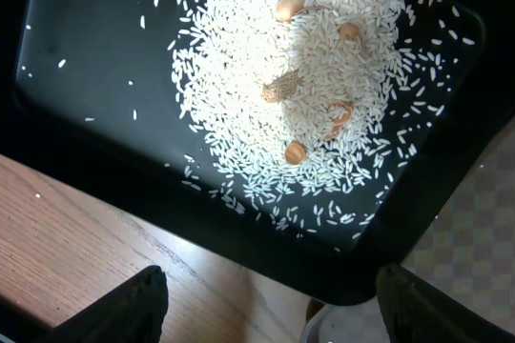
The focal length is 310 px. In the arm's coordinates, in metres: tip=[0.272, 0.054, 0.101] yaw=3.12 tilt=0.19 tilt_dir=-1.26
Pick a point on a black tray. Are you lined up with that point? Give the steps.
Black tray: at (107, 165)
Where the gripper would land: (279, 179)
Error right in the image ~ -0.110 m
Error up in the image ~ 0.008 m
Image right, in the arm's axes = (cos(yaw), sin(yaw)) = (cos(3.12), sin(3.12)) = (-1.000, 0.022)
Image up, in the arm's axes = (-sin(yaw), cos(yaw)) = (-0.022, -1.000)
Move = error right * image right + error up * image up = -0.110 * (-1.000, 0.022) + 0.008 * (-0.022, -1.000) = (0.110, -0.010) m
Goal = tip + move = (0.272, 0.054) + (0.110, -0.010) = (0.382, 0.044) m
Length of the move = sqrt(0.110**2 + (-0.010)**2) = 0.110 m
Lined up (within 0.02 m)? 0.110 >= 0.02, so no
